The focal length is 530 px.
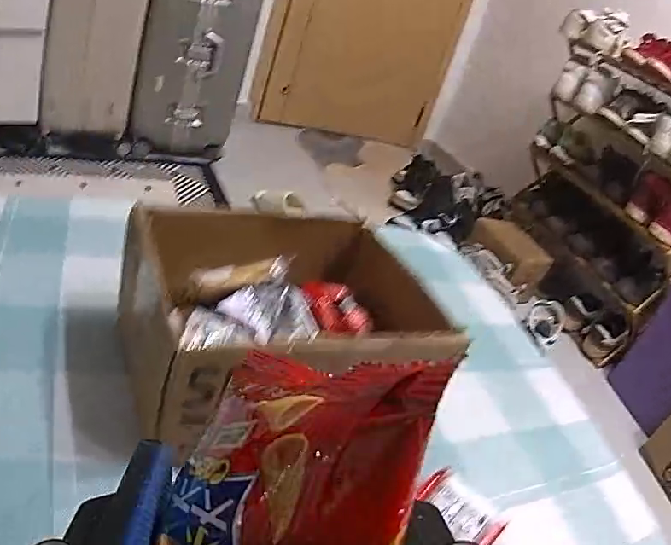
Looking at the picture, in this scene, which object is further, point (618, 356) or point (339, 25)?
point (339, 25)

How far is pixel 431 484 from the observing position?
40.0 cm

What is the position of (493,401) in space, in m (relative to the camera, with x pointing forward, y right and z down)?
(0.551, 0.177, 0.137)

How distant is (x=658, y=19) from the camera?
1.851m

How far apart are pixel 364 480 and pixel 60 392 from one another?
36.4 centimetres

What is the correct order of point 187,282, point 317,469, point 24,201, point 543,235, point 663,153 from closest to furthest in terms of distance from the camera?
point 317,469 → point 187,282 → point 24,201 → point 663,153 → point 543,235

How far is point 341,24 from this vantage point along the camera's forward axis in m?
2.522

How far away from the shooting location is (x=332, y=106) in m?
2.798

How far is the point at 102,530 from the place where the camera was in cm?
7.5

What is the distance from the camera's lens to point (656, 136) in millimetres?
1583

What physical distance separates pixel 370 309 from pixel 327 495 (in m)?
0.416

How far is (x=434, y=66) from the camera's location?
286.1 cm

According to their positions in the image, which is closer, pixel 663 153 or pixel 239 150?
pixel 663 153

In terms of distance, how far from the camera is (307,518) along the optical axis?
81mm

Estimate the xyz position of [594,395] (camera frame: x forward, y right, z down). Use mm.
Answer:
(1705, 950, 414)

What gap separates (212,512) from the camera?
0.085m

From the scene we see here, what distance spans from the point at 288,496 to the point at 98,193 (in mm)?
1738

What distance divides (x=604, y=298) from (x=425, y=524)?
2.046 m

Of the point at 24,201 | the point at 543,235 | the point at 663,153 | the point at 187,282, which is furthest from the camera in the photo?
the point at 543,235

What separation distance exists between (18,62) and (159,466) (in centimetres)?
195.8

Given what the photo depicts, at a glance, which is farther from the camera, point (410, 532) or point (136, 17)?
point (136, 17)

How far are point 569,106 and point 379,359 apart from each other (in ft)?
6.449

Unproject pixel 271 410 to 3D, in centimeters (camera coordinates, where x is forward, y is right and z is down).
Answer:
(9.7, -1.2, 2.6)
